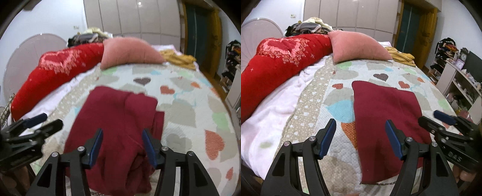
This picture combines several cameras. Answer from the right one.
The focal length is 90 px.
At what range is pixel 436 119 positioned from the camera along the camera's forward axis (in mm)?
261

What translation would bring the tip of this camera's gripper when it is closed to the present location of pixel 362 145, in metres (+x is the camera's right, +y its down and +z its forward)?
(0.004, 0.053, 0.026)

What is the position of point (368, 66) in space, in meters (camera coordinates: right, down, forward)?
(0.048, -0.184, 0.505)

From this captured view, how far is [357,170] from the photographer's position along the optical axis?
15.0 cm

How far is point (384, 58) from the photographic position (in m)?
0.59

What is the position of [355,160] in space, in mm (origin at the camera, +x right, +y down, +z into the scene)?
(-10, 133, 165)

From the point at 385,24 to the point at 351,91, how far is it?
6.791 feet

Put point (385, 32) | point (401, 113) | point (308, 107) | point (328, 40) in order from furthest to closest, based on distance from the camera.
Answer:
point (385, 32), point (328, 40), point (308, 107), point (401, 113)

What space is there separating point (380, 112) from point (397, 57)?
2.089ft

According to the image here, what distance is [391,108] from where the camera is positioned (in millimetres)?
220

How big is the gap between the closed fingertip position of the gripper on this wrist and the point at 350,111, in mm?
143

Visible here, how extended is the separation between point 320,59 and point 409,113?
61.7cm

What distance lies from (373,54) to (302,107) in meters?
0.51

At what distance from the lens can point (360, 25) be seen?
5.107 feet

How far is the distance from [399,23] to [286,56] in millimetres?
2986

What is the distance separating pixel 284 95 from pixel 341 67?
1.036 feet

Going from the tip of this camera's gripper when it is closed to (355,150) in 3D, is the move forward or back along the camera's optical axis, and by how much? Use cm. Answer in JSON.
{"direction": "forward", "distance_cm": 5.2}

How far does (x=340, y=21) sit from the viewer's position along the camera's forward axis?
1461mm

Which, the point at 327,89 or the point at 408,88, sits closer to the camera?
the point at 327,89

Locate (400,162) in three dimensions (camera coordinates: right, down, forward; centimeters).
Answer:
(7.5, 12.0, 13.3)

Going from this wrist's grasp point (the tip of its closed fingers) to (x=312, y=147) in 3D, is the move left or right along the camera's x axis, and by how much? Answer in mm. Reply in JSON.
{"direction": "left", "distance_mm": 39}

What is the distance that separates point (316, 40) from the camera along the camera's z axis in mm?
488

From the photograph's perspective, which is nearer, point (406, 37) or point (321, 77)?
point (321, 77)

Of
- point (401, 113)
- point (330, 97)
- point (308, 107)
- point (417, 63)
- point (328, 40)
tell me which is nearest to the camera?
point (401, 113)

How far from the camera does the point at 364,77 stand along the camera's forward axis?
422 mm

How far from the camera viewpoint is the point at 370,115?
0.640ft

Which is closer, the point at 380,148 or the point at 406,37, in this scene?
the point at 380,148
